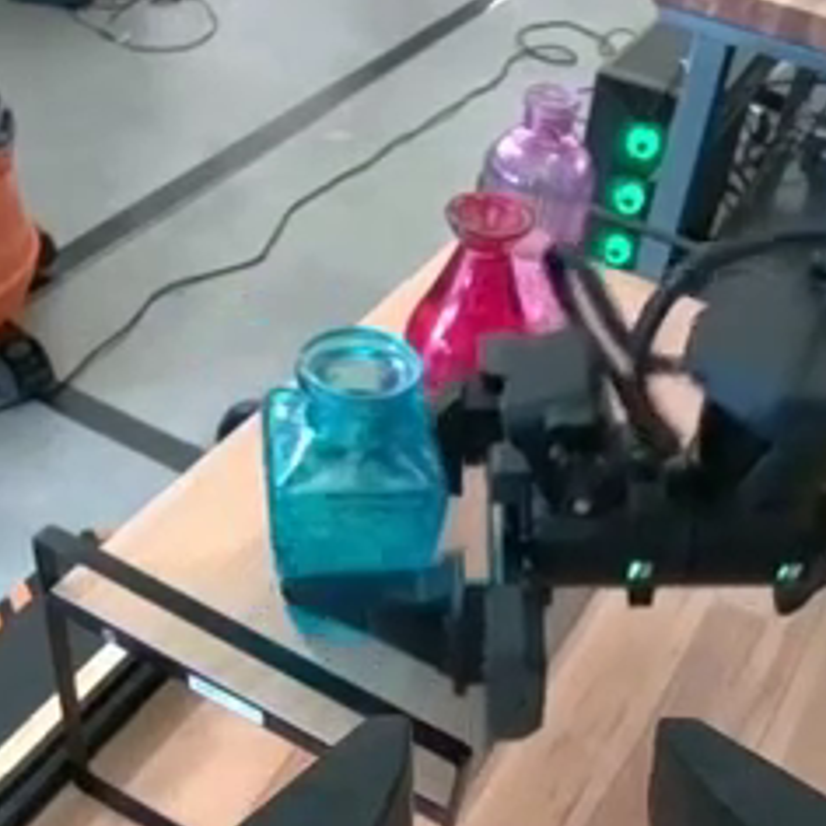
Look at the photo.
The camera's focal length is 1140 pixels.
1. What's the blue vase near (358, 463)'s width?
6.5cm.
